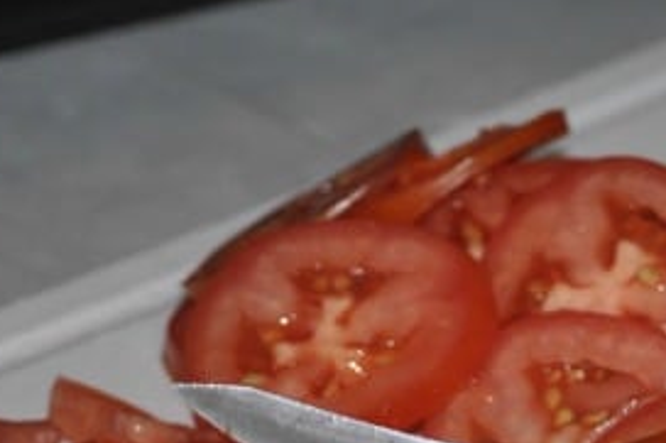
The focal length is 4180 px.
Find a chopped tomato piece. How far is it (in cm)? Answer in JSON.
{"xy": [339, 319], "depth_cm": 80.4}
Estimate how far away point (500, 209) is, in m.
0.827
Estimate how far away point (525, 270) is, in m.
0.811
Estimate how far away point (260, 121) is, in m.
0.971
